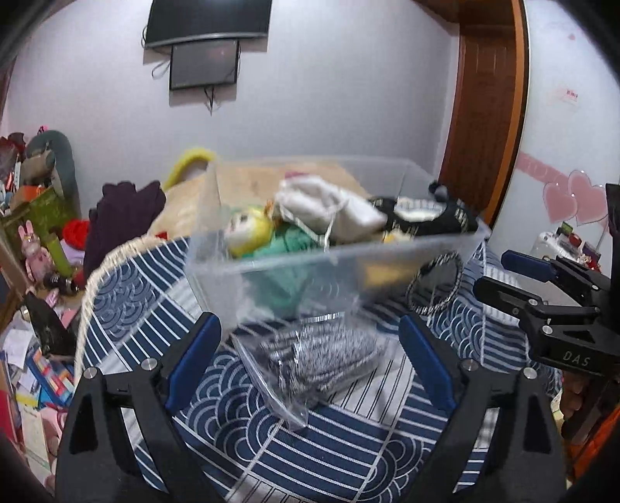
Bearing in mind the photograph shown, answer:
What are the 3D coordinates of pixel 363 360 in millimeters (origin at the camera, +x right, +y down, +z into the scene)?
(36, 74, 144)

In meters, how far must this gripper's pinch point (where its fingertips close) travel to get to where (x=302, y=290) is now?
0.03

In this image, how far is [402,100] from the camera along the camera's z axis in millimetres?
1533

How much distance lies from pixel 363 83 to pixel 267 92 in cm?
69.4

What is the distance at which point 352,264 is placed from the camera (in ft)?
0.50

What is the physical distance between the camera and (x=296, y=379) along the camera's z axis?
13.0cm

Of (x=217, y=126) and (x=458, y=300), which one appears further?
(x=217, y=126)

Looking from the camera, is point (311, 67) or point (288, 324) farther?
point (311, 67)

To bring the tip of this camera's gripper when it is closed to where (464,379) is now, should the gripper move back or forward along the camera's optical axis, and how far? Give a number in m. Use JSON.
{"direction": "back", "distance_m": 0.071}

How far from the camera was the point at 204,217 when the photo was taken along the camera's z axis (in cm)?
16.6

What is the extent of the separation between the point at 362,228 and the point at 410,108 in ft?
6.56

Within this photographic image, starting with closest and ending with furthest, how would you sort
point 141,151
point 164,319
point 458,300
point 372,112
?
point 164,319 < point 458,300 < point 141,151 < point 372,112

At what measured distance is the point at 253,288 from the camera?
0.475 ft

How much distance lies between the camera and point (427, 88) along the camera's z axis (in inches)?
60.22

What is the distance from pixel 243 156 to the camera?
1399 mm

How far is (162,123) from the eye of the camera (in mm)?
1061

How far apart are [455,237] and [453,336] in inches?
3.70

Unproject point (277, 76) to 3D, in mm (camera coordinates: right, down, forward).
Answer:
(-200, -1061, 1164)

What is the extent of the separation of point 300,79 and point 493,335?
1.59 meters

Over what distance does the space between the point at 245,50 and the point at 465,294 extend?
60.93 inches

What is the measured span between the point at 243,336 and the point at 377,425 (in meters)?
0.12

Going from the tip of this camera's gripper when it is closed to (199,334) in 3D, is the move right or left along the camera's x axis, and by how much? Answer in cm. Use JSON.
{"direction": "left", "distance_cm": 4.5}

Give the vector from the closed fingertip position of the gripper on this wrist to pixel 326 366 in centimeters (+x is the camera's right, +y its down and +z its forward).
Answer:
(1.0, 3.8, 0.5)

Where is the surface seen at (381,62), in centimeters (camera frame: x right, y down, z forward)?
(52.7, -138.0, 129.4)

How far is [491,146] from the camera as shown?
137.4cm

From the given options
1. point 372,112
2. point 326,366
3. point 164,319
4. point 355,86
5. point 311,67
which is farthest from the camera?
point 372,112

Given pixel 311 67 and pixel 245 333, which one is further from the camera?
pixel 311 67
